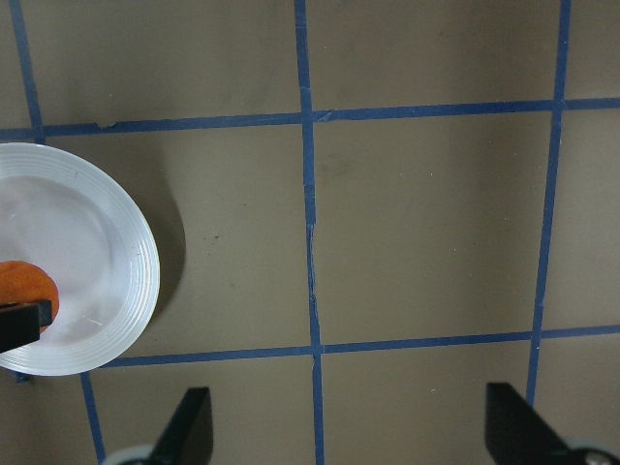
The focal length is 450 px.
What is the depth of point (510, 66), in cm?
41.3
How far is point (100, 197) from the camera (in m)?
0.40
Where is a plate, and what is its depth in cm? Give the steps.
Location: (70, 222)
Edges: (79, 158), (79, 372)
Size in the image = 372 - 158 = 214 px
True size ≈ 20.7 cm
Depth = focal length · true size / size in the image = 450 · 20.7 / 214 = 43.5 cm
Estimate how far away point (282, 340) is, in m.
0.47
